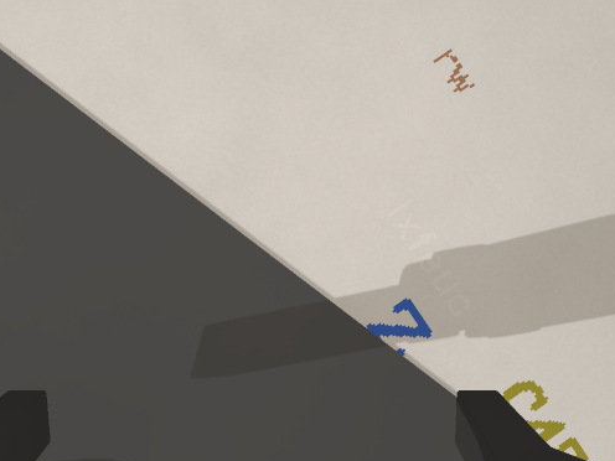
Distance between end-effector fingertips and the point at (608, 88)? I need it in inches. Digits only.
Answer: 4.5
